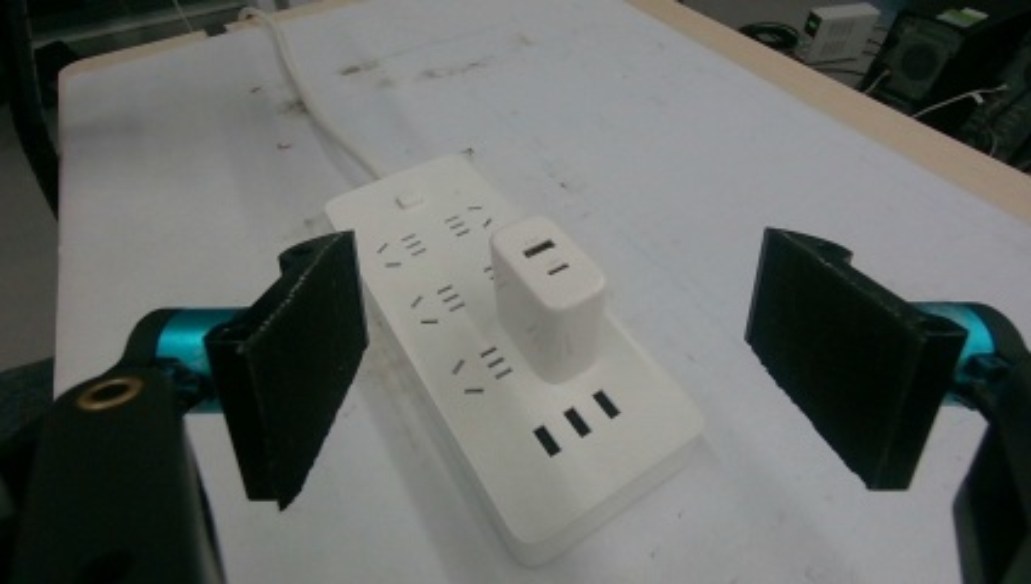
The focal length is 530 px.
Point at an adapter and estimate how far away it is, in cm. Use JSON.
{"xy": [548, 281], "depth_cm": 18.5}
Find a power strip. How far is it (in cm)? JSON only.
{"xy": [567, 446], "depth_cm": 19.7}
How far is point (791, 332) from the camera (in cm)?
9.7
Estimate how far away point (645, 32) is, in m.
0.484
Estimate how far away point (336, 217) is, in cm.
28.6
